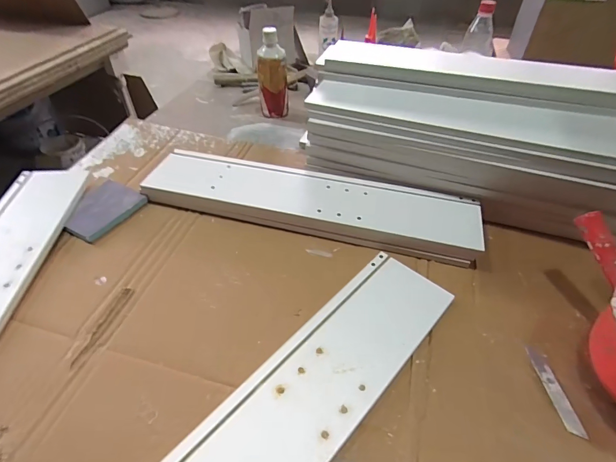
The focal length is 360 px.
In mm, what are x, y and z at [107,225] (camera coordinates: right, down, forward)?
(-331, -8, 596)

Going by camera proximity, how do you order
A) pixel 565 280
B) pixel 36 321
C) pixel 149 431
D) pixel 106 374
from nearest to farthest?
1. pixel 149 431
2. pixel 106 374
3. pixel 36 321
4. pixel 565 280

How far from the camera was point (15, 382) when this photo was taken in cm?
41.8

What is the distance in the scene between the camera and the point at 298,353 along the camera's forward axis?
0.430 metres

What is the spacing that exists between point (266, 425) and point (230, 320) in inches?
5.67

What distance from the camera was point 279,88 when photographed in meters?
0.848

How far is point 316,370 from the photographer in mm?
415

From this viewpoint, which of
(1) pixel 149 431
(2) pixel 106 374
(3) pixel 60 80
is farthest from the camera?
(3) pixel 60 80

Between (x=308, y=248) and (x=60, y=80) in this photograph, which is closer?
(x=308, y=248)

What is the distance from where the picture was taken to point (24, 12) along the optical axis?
67.00 inches

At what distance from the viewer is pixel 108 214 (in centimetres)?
60.6

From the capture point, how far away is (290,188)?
24.77 inches

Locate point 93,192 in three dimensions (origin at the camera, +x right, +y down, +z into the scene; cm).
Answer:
(-37.9, -6.9, 63.7)

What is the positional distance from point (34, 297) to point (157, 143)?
408 mm

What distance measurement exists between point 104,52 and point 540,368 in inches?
67.07

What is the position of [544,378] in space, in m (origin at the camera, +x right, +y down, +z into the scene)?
(0.279, 0.174, 0.426)

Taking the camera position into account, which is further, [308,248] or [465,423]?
[308,248]

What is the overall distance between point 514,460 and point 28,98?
1520mm

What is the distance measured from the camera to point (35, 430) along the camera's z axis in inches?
15.03

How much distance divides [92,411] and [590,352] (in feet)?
1.891

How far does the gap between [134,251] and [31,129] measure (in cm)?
163.0

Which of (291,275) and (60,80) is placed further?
(60,80)

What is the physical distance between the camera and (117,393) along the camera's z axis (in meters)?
0.408
